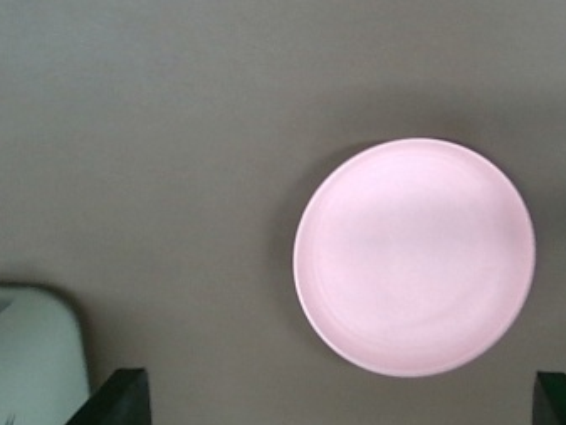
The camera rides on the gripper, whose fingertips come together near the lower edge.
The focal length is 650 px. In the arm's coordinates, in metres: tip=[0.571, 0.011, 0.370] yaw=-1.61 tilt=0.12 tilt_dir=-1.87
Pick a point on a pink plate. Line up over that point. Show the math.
Pink plate: pixel (414, 254)
Where the gripper would land: (316, 192)
Gap right in the image ≈ 0.080 m
Gap up in the image ≈ -0.060 m
Image right, in the arm's axes = (cos(yaw), sin(yaw)) = (cos(-1.61), sin(-1.61)) = (-0.039, -0.999)
Image up, in the arm's axes = (-sin(yaw), cos(yaw)) = (0.999, -0.039)
Move = gap right × image right + gap up × image up = 0.080 × (-0.039, -0.999) + (-0.060) × (0.999, -0.039) = (-0.063, -0.078) m
Target = tip + move = (0.571, 0.011) + (-0.063, -0.078) = (0.508, -0.067) m
Length of the move = √((-0.063)² + (-0.078)²) = 0.100 m
Lined up before moving (within 0.02 m)? 0.100 ≥ 0.02, so no
